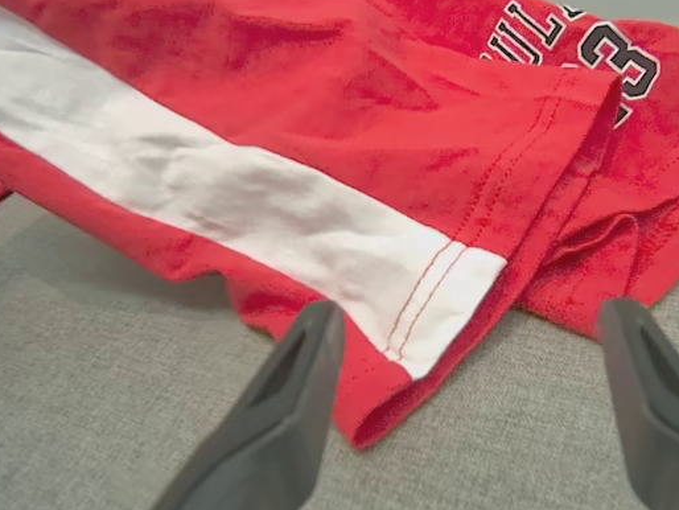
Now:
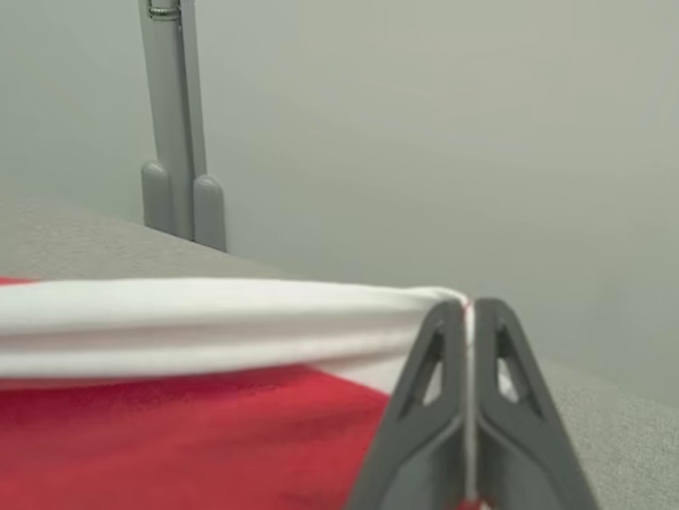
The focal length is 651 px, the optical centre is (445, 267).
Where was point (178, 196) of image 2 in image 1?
hidden
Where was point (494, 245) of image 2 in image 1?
out of view
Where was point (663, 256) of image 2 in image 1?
out of view
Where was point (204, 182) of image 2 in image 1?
hidden
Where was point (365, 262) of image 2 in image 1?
hidden
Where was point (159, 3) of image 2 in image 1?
out of view
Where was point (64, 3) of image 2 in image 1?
out of view
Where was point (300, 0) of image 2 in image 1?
out of view
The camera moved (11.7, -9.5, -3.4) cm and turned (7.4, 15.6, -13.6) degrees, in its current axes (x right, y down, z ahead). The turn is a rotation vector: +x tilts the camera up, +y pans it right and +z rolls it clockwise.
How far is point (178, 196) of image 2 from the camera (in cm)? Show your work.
In image 1: hidden, so can't triangulate
Depth ≈ 81.3 cm
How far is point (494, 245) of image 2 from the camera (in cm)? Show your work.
In image 1: out of view, so can't triangulate
Depth ≈ 69.7 cm
